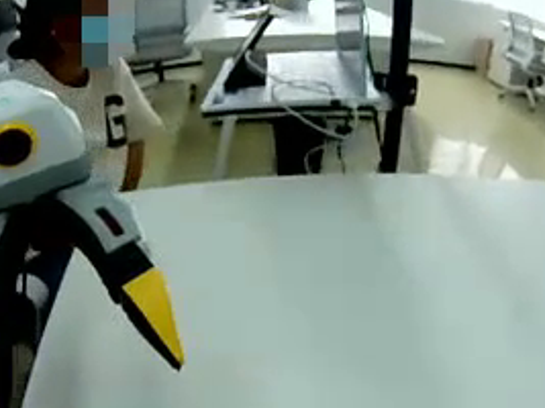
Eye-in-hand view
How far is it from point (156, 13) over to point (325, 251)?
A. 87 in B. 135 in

B

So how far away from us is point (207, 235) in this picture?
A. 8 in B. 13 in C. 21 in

C

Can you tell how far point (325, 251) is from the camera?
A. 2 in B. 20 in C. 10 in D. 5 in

B

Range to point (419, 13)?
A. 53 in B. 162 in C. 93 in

B

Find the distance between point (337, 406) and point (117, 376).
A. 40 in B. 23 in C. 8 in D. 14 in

C

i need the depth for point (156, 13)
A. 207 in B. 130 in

B

